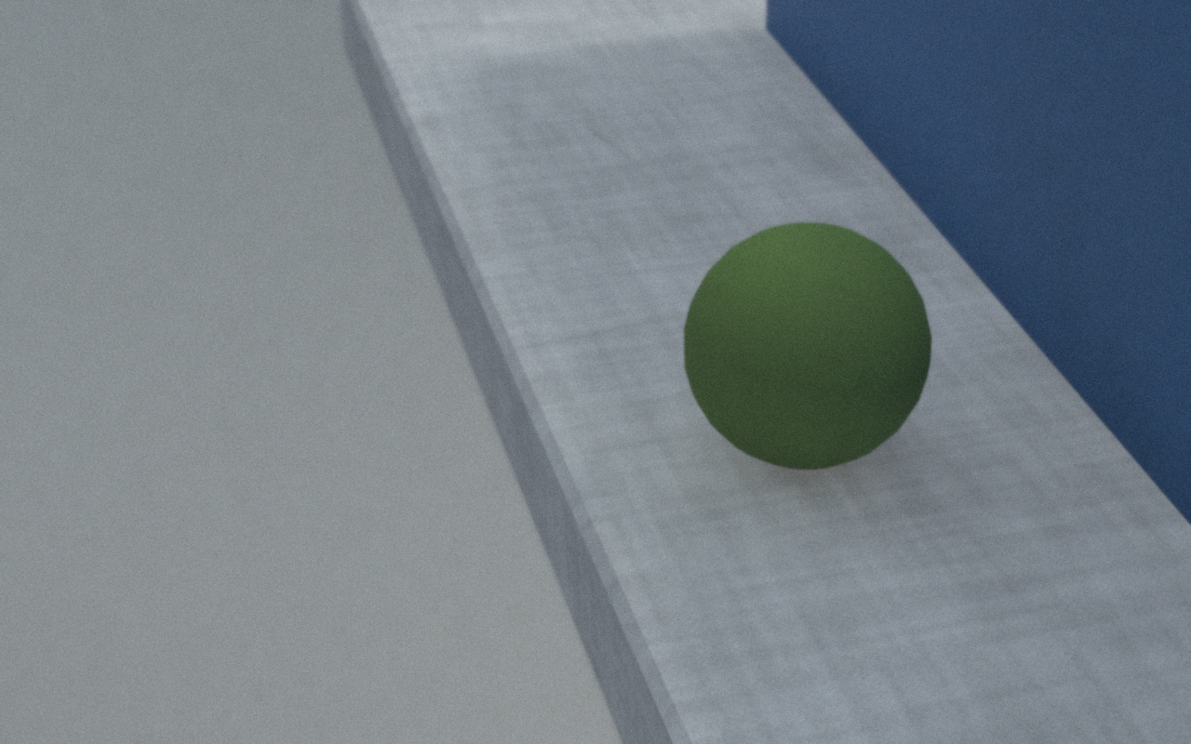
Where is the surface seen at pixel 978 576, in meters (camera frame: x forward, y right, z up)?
(0.312, 0.062, -0.033)

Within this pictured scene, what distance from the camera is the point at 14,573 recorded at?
1982 millimetres

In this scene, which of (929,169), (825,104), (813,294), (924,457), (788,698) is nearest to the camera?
(788,698)

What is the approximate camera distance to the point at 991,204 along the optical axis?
39.3cm

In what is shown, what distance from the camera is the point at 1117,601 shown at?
30.5 cm

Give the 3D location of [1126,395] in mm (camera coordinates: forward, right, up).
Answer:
(341, 93, -4)

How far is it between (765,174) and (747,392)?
145 millimetres

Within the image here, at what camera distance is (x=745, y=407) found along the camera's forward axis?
32.2 cm

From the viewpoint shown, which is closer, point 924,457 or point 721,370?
point 721,370

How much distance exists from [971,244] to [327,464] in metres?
1.783

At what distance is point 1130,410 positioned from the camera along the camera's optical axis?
34.0 centimetres

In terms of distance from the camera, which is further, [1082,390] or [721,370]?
[1082,390]

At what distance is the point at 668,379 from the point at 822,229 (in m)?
0.056

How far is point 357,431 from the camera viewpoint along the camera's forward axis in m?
2.206

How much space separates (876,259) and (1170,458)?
6.0 cm

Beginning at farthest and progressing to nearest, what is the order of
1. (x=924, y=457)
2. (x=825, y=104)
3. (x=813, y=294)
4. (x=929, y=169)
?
(x=825, y=104), (x=929, y=169), (x=924, y=457), (x=813, y=294)

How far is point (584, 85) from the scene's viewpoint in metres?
0.511

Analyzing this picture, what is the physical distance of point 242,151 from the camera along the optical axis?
116.01 inches

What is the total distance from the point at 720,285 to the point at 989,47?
9.4 centimetres

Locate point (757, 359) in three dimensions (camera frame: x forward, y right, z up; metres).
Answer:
(0.318, 0.027, 0.002)

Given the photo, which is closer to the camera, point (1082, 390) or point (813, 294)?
point (813, 294)

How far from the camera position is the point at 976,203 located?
40.1 centimetres

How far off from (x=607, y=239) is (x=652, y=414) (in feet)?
0.253
